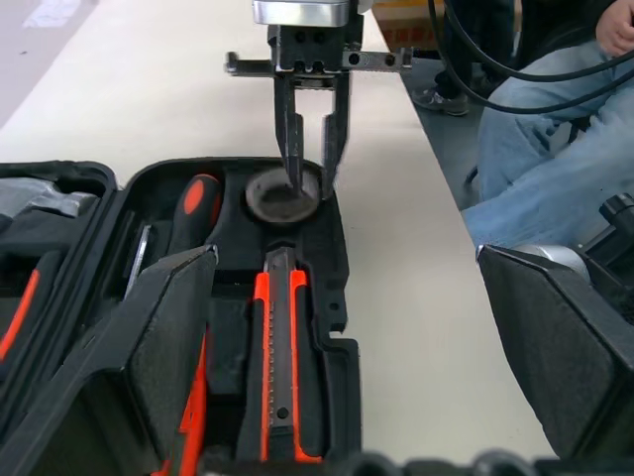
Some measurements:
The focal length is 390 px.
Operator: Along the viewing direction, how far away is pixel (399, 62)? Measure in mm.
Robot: Approximately 227 mm.
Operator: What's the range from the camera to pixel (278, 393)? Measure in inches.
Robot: The camera is 6.9 in from pixel (278, 393).
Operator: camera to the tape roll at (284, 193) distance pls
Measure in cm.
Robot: I'd estimate 26.5 cm.
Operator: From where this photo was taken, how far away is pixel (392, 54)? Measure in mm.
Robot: About 223 mm.
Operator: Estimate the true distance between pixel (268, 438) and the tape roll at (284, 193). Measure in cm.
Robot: Looks like 15.3 cm.
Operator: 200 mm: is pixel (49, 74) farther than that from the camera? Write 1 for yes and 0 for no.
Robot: 1
